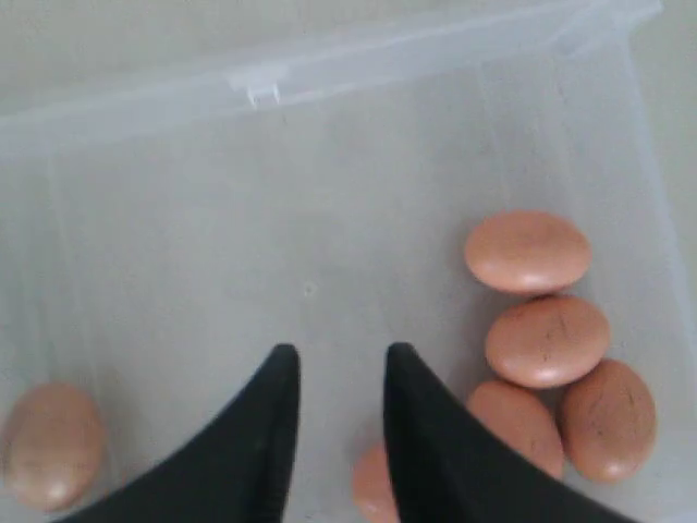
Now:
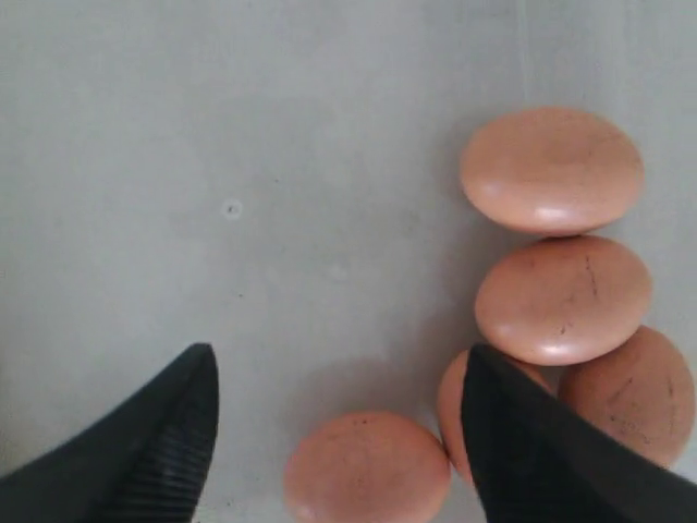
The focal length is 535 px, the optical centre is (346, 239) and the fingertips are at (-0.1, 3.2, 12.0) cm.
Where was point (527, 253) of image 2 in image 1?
[517, 309]
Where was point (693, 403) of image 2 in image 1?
[650, 409]
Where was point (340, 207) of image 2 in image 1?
[382, 286]
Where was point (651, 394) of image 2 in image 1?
[617, 403]
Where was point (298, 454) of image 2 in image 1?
[361, 469]
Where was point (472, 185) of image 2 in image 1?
[474, 264]
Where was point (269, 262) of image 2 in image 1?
[334, 326]
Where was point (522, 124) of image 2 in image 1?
[503, 223]
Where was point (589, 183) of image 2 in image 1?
[553, 257]
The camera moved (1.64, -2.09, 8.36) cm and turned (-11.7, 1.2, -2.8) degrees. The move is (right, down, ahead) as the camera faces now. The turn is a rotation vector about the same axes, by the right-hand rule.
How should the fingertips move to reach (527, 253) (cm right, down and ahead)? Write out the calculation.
Same point in image 1: (517, 309)
Lens distortion: small
Corrected for the turn = (517, 309) rotated by (11.7, -1.2, 2.8) degrees = (503, 207)
Parallax in y = 207 − 253 = -46 px
Pixels from centre = 207 − 239 = -32 px
Depth = (focal length × move down − pixels from centre × move ahead) / parallax = (535 × (-2.09) − (-32) × 8.36) / (-46) = (-1118.15 − (-267.52)) / (-46) = -850.63 / (-46) = 18.5 cm
Right of the camera = (x − centre x) × depth / focal length = (527 − 346) × 18.5 / 535 = 6.3 cm
Down from the camera = (y − centre y) × depth / focal length = (253 − 239) × 18.5 / 535 = 0.5 cm
From the fingertips = (right, down, depth) − fingertips = (6.3, 0.5, 18.5) − (-0.1, 3.2, 12.0) = (6.4, -2.7, 6.5) cm
Is that point where the fingertips would close? no
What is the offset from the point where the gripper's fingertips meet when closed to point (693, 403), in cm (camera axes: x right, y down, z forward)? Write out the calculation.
Same point in image 1: (650, 409)
Lens distortion: small
Corrected for the turn = (650, 409) rotated by (11.7, -1.2, 2.8) degrees = (617, 307)
Parallax in y = 307 − 403 = -96 px
Pixels from centre = 307 − 239 = 68 px
Depth = (focal length × move down − pixels from centre × move ahead) / parallax = (535 × (-2.09) − 68 × 8.36) / (-96) = (-1118.15 − 568.48) / (-96) = -1686.63 / (-96) = 17.6 cm
Right of the camera = (x − centre x) × depth / focal length = (693 − 346) × 17.6 / 535 = 11.4 cm
Down from the camera = (y − centre y) × depth / focal length = (403 − 239) × 17.6 / 535 = 5.4 cm
From the fingertips = (right, down, depth) − fingertips = (11.4, 5.4, 17.6) − (-0.1, 3.2, 12.0) = (11.5, 2.2, 5.6) cm
Is that point where the fingertips would close? no
